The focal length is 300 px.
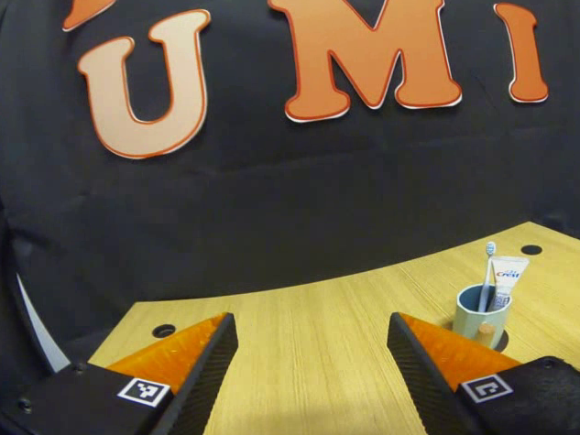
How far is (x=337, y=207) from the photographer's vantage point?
57.7 centimetres

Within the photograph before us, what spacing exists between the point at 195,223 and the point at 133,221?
14.8 cm

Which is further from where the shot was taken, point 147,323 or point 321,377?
point 147,323

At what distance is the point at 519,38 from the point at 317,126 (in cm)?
61.2

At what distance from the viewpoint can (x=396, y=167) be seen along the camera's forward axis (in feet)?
1.81

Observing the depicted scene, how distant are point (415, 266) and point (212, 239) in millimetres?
445

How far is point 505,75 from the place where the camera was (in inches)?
18.78

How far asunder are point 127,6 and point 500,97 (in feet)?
2.95

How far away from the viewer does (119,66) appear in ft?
1.52

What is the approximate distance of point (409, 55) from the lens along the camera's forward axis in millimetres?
463

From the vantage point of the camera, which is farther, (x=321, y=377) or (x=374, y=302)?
(x=374, y=302)

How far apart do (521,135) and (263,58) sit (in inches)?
25.00

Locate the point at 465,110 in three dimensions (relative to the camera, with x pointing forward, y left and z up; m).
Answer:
(0.511, -0.379, 0.257)

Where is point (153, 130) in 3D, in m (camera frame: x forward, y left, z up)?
(0.514, 0.274, 0.189)

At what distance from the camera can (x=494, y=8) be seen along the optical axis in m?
0.41

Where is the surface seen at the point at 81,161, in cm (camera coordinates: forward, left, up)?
(53.2, 47.7, 13.0)

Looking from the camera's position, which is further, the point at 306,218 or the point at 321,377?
the point at 306,218

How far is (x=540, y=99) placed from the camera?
0.48 m

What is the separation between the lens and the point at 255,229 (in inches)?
23.20

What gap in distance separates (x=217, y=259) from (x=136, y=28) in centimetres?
60.1

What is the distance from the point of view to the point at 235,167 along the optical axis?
546 mm
